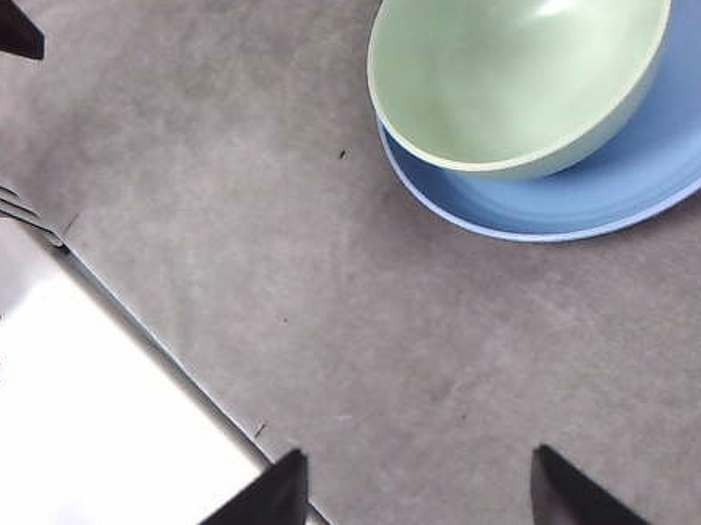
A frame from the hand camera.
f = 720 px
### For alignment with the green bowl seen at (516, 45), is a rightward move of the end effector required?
Yes

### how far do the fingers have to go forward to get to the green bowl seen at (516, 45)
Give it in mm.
289 millimeters

